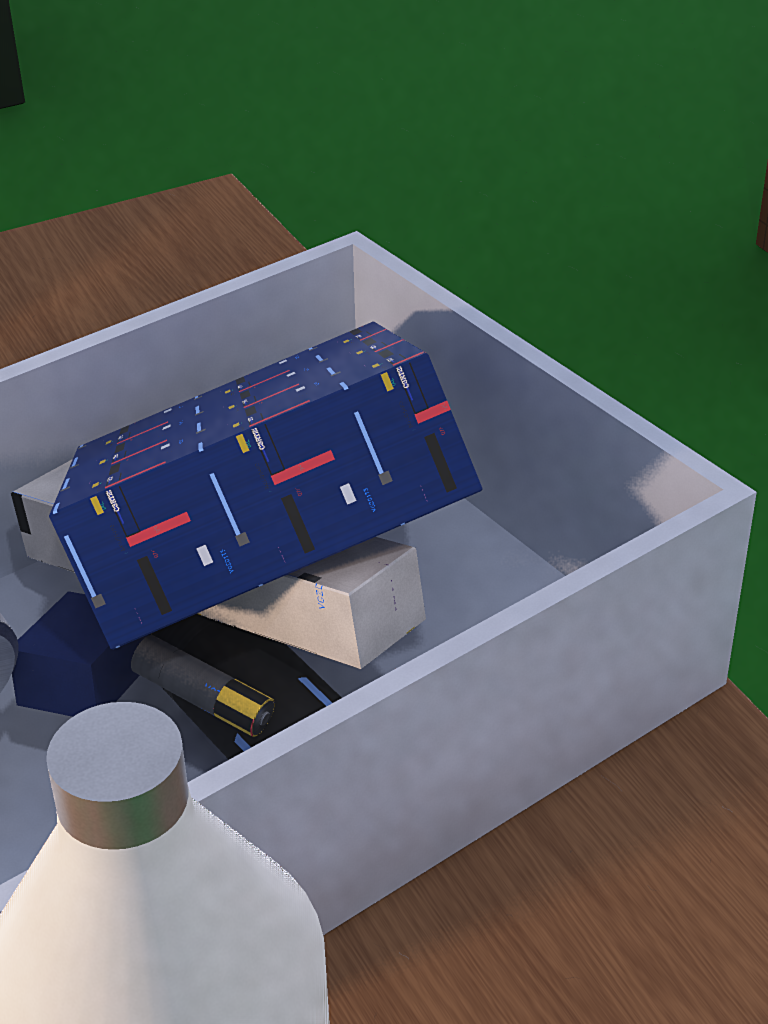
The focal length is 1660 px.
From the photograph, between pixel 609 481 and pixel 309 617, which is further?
pixel 609 481

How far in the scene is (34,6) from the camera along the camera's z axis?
3655 mm

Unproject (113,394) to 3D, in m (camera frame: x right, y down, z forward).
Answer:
(-0.141, -0.061, 0.867)

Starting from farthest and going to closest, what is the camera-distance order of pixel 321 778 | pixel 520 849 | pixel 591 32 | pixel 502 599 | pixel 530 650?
pixel 591 32 > pixel 502 599 > pixel 520 849 > pixel 530 650 > pixel 321 778

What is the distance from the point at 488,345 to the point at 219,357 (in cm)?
15.1

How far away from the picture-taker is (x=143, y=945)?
1.238 ft

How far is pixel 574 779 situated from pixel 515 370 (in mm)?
208

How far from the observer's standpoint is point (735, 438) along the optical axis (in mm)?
2380

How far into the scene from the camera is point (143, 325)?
2.811ft

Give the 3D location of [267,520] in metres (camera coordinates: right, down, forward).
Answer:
(-0.048, 0.004, 0.691)

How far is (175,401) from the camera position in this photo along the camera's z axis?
0.896 m

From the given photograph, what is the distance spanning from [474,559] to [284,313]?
171mm

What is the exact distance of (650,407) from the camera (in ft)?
8.014

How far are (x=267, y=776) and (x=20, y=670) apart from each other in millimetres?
170

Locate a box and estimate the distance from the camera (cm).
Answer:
[259,480], 68.7 cm

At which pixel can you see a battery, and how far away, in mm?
(202, 685), 720 mm

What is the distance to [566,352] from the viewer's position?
255.9cm

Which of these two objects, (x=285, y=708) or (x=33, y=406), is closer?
(x=285, y=708)

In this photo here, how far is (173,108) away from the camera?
3247 mm
